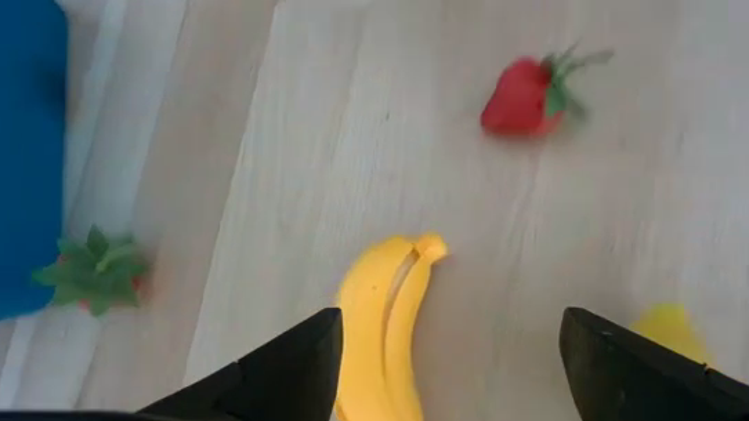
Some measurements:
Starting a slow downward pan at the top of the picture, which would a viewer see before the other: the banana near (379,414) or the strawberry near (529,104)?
the strawberry

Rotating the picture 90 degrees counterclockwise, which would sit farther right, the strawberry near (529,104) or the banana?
the banana

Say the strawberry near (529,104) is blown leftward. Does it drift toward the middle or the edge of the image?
the middle

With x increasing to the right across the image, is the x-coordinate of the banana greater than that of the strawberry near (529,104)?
no

